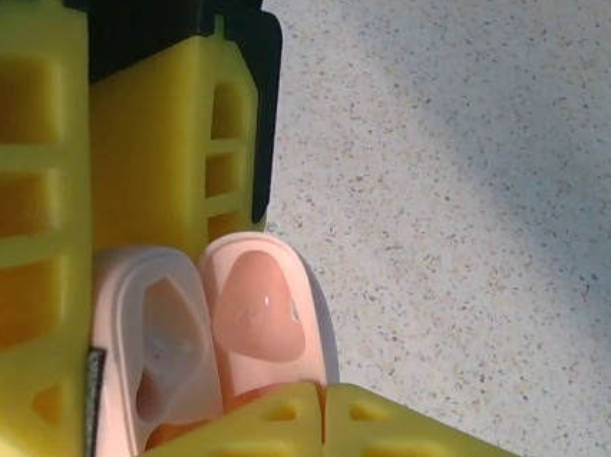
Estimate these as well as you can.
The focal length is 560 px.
point (303, 300) distance to camera (millimeters): 90
point (572, 50) depth (millimeters): 435
depth of point (386, 305) (millimeters): 366
closest between point (144, 133) and point (504, 345): point (144, 133)
3D distance between point (386, 305) and point (303, 300) (millimeters): 284
point (79, 310) depth estimate (millimeters): 73
true distance point (504, 345) to point (79, 310) (millimeters): 331
